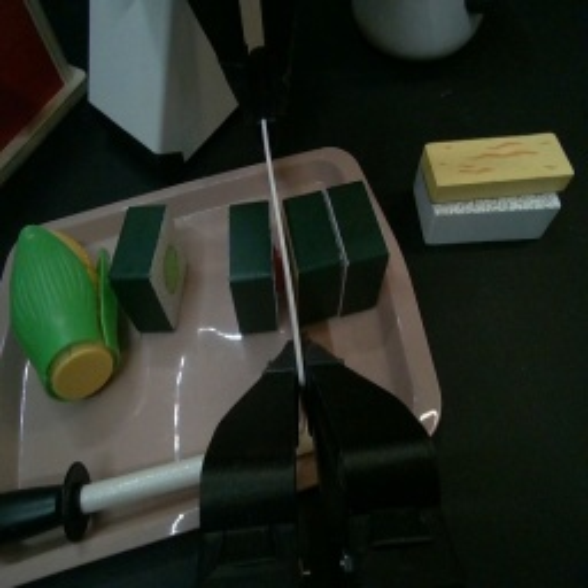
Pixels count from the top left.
How far do you reckon the spot at (x=182, y=391) is from the spot at (x=86, y=508)? (in mm) Tell me briefly. Straight line: 57 millimetres.
From where this photo was taken, how far away is the spot at (x=223, y=115)? (in mm) Tell me briefly. Close to 262 millimetres.
the spot at (x=409, y=122) vs the spot at (x=522, y=494), which is further away
Answer in a sentence. The more distant is the spot at (x=409, y=122).
whether the spot at (x=182, y=391) is farther from the viewer than the spot at (x=86, y=508)
(Y/N) Y
What depth does the camera see the spot at (x=159, y=393) at? (in mm) Answer in a sentence. That's 190 millimetres.
What's the as-the-crow-flies distance from the spot at (x=522, y=494) to the spot at (x=49, y=423)? (in mm) Tell me briefly. Approximately 235 millimetres.
Let me check the distance from the spot at (x=223, y=115) to the spot at (x=159, y=393). (in mm) Tell me briefly. ~157 millimetres
Give me the range from the camera to the spot at (x=49, y=423). (in mm) Tell me briefly. Roughly 186 millimetres from the viewpoint.
